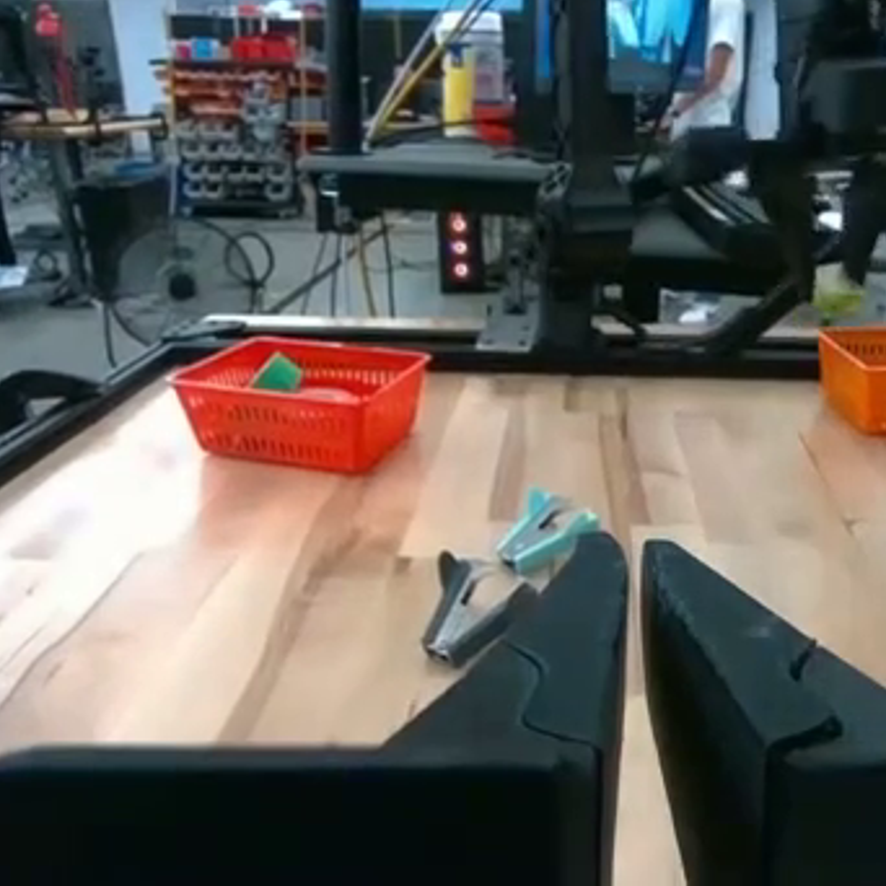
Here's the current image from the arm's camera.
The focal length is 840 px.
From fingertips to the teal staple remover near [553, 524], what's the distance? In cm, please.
37.4

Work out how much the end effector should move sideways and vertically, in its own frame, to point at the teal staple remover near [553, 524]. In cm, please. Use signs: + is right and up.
[-1.3, -16.2]

